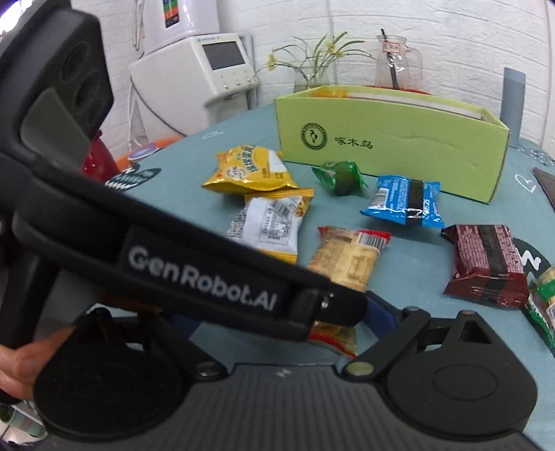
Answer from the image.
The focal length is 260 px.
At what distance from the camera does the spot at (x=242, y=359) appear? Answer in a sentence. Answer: Looking through the camera, the spot at (x=242, y=359) is about 5.2 in away.
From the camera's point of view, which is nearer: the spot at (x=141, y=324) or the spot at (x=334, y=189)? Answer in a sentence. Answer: In the comparison between the spot at (x=141, y=324) and the spot at (x=334, y=189), the closer to the camera is the spot at (x=141, y=324).
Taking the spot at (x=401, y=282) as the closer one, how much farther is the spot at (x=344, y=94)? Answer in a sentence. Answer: In this image, the spot at (x=344, y=94) is behind the spot at (x=401, y=282) by roughly 9.0 in.
